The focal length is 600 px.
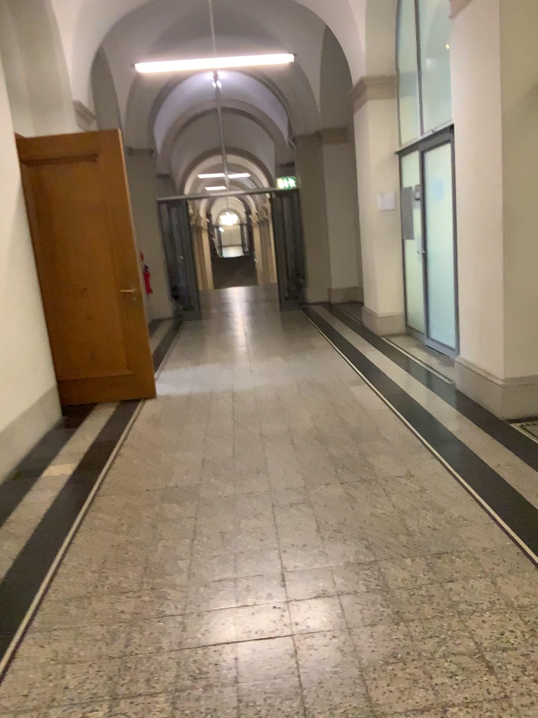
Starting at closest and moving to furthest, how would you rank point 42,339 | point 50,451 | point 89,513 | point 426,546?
1. point 426,546
2. point 89,513
3. point 50,451
4. point 42,339

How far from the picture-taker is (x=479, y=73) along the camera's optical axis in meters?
3.94

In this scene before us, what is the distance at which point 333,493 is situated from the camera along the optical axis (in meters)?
3.19

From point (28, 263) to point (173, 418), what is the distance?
1.67 metres

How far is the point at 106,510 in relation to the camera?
10.6 ft

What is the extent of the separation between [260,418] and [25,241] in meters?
2.34

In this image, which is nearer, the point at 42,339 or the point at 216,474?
the point at 216,474

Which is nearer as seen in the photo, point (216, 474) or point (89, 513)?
point (89, 513)

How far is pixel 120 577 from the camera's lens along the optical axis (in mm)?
2582

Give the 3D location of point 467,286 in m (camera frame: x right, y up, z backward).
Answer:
(1.45, 0.52, -4.36)

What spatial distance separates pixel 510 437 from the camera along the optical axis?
3.72 m

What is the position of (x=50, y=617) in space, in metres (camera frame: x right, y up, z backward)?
(-0.87, -1.03, -2.36)

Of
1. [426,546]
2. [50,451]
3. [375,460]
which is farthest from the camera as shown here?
[50,451]

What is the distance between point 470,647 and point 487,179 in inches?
118

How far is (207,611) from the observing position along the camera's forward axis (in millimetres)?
2297

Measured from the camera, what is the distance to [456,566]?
8.00ft

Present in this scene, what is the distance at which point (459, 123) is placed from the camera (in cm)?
426

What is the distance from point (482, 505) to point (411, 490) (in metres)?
0.37

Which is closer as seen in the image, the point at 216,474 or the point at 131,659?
the point at 131,659

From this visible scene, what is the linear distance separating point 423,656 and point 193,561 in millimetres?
1099

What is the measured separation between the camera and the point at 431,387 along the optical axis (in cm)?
491

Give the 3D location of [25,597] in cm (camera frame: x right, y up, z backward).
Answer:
(-102, -101, -249)

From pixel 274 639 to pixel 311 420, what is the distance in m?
2.40
